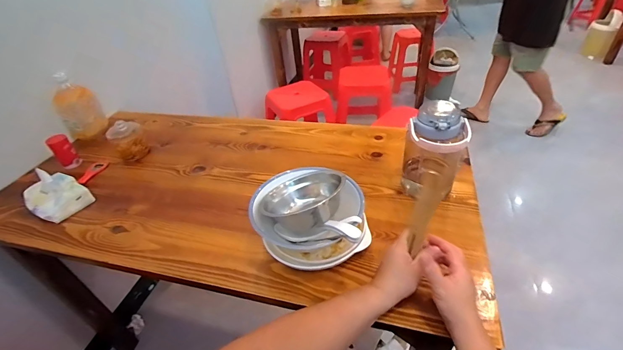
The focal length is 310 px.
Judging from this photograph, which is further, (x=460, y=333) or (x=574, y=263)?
(x=574, y=263)

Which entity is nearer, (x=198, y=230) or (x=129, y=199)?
(x=198, y=230)

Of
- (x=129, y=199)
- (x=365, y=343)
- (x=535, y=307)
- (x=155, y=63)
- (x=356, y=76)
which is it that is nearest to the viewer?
(x=129, y=199)

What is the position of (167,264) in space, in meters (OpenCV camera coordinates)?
(-0.272, 0.169, 0.591)

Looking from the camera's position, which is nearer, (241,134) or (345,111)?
(241,134)

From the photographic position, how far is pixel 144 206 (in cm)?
70.8

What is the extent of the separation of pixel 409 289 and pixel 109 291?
46.37 inches

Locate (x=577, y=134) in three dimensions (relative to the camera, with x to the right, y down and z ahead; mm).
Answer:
(1766, -272, 2083)

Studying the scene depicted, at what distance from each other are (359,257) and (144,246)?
1.403ft

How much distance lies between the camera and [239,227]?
0.651m

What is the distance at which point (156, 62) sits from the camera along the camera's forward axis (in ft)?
4.536

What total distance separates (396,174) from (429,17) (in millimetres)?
1555

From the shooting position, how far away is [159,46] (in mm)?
1329

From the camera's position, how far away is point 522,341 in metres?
1.204

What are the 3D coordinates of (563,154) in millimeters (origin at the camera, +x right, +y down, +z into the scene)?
(1535, -124, 1913)

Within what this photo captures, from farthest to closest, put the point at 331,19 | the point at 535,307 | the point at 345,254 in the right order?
the point at 331,19, the point at 535,307, the point at 345,254

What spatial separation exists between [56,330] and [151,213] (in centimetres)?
73.0

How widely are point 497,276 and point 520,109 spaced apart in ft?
4.188

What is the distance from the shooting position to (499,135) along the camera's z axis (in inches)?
84.18

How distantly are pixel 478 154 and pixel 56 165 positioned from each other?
7.116 ft

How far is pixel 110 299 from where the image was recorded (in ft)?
3.870

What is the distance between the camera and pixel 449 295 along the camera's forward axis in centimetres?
42.4

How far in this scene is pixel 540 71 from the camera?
1.905 metres
